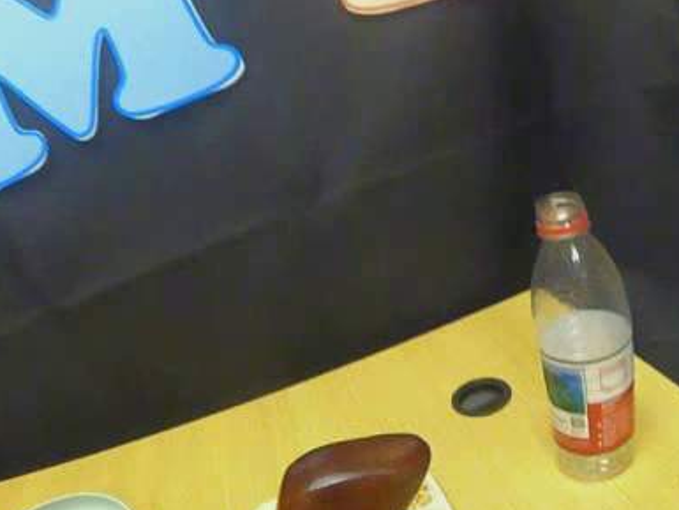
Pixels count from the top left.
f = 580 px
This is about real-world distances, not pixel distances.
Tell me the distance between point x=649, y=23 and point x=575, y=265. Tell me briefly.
Looks like 0.451 m.
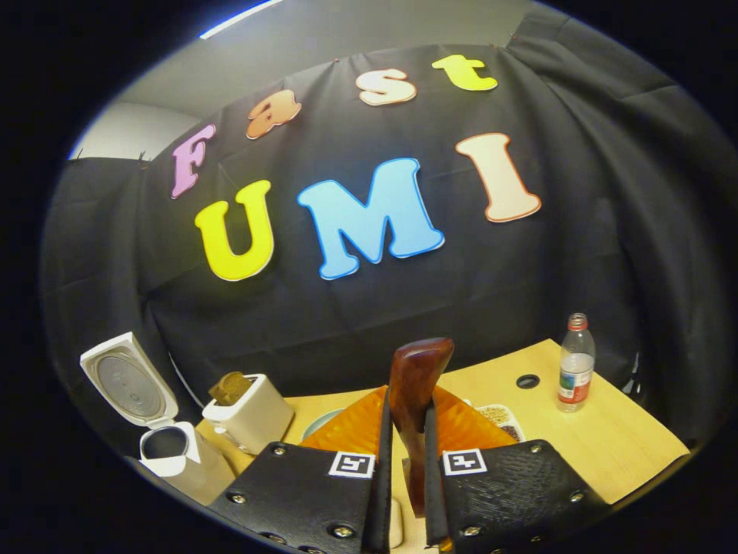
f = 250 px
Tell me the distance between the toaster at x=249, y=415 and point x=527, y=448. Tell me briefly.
Looks like 0.562 m.
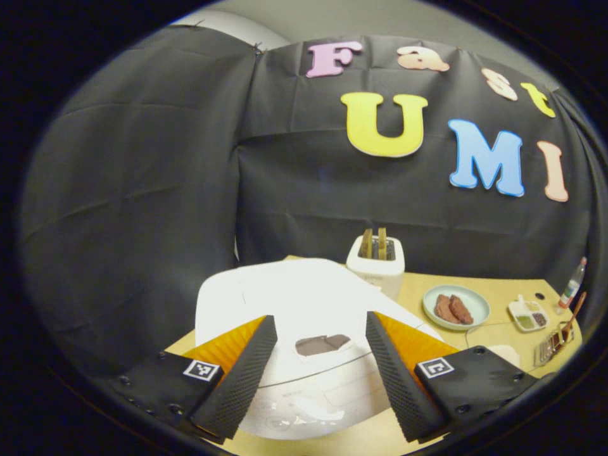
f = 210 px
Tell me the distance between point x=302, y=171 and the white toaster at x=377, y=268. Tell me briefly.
Looks like 0.485 m.
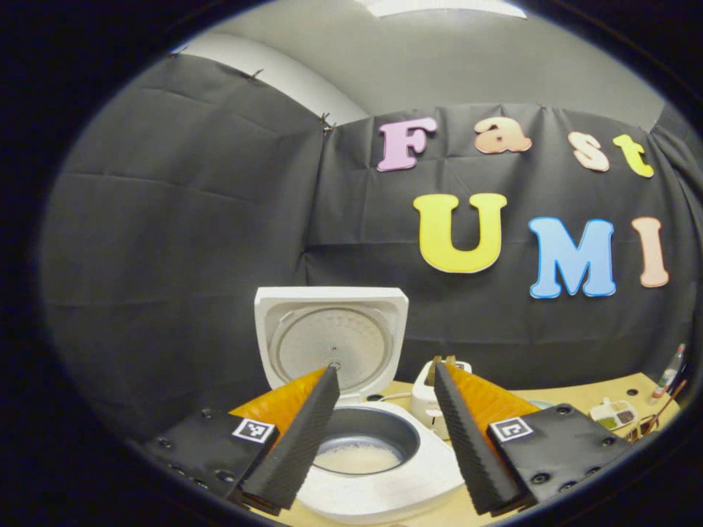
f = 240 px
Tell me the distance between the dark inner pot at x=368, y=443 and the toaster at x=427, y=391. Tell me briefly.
Looks like 0.195 m.
